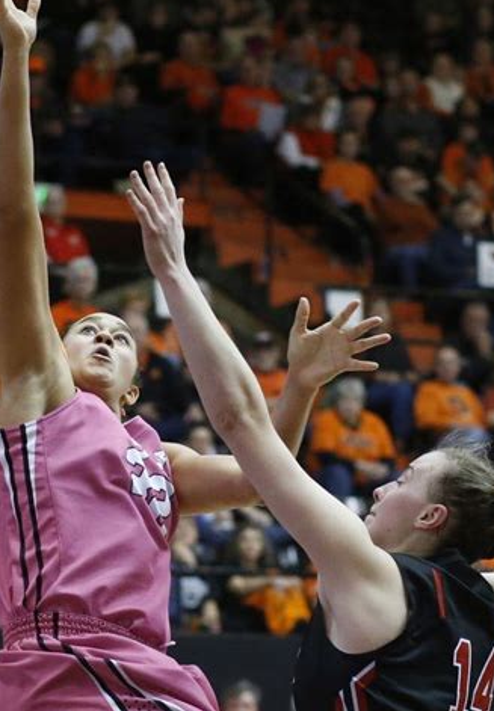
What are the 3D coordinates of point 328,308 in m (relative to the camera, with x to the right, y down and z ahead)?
(0.49, -0.28, 11.76)

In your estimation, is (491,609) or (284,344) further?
(284,344)

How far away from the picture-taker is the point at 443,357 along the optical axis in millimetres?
11518

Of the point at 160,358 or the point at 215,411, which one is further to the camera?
the point at 160,358

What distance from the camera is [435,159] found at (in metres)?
13.8

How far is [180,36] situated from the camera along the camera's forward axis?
44.4 feet

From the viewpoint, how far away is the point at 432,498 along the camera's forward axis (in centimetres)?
380

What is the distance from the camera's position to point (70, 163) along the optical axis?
12.2m

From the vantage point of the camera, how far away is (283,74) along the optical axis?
1388 cm

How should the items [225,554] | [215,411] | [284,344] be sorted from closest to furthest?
[215,411] → [225,554] → [284,344]

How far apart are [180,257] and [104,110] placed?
9.04m

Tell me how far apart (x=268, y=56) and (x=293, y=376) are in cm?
996

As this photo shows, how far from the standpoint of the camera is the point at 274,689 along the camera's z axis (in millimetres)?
9173

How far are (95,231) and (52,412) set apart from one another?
841 centimetres

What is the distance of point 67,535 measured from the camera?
3865 mm

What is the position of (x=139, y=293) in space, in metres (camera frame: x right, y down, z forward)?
(-0.62, -0.36, 11.23)

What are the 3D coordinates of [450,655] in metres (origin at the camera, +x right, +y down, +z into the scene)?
(0.38, 0.56, 3.65)

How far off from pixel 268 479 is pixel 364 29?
12.4 meters

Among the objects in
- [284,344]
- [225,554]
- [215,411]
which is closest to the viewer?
[215,411]

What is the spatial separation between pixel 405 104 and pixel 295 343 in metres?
10.3

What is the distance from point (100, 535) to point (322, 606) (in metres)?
0.52

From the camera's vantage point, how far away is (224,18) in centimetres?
1402

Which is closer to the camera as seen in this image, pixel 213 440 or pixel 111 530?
pixel 111 530
